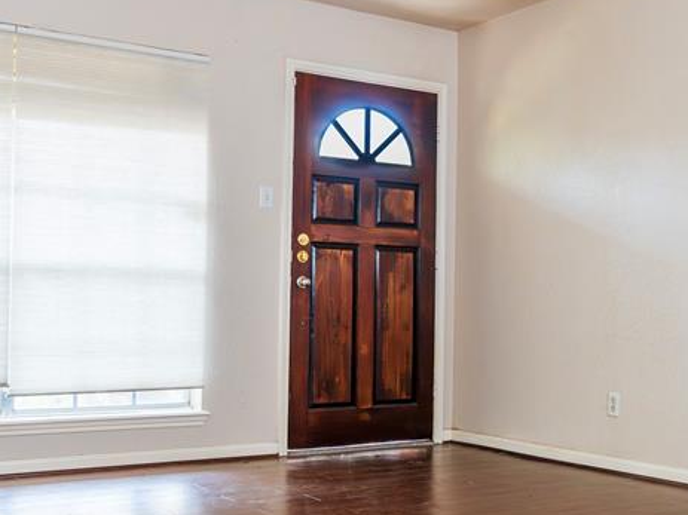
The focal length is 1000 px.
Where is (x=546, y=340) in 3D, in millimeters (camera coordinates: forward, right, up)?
(5377, 1112, -457)

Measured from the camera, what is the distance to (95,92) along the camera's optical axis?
5.05 meters

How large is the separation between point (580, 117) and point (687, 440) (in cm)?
180

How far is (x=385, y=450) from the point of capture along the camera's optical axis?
5669 millimetres

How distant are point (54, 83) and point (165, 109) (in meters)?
0.55

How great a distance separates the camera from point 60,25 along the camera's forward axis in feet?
16.4

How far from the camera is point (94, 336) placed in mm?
4994

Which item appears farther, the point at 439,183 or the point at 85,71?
the point at 439,183

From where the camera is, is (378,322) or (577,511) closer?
(577,511)

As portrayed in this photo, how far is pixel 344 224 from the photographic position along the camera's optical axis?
5698mm

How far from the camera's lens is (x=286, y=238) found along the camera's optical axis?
5510 millimetres

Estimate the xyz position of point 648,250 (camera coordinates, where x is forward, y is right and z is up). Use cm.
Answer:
(472, 148, 4)

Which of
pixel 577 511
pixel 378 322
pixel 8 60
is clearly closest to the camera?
pixel 577 511

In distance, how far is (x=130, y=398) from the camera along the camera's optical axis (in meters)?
5.35

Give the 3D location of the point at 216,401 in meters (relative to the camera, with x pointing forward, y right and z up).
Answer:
(5.31, -0.66, -0.76)

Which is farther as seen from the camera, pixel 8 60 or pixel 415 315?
pixel 415 315

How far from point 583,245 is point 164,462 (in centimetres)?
242

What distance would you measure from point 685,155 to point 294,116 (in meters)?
2.16

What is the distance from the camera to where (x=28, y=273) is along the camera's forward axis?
4.86m

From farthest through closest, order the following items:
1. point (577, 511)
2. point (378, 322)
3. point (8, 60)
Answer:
point (378, 322)
point (8, 60)
point (577, 511)

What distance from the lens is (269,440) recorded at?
544 cm

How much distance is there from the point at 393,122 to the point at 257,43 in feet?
3.07

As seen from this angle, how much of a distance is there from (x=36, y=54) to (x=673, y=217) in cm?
312
